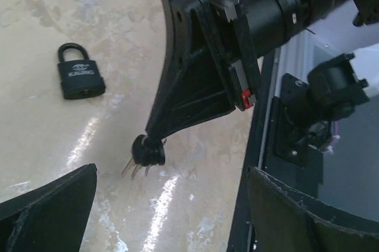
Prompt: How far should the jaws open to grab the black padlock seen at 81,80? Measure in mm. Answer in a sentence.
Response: The black padlock seen at 81,80 has a width of 51 millimeters.

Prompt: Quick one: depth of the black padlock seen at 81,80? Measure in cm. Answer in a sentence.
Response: The estimated depth of the black padlock seen at 81,80 from the camera is 34.5 centimeters.

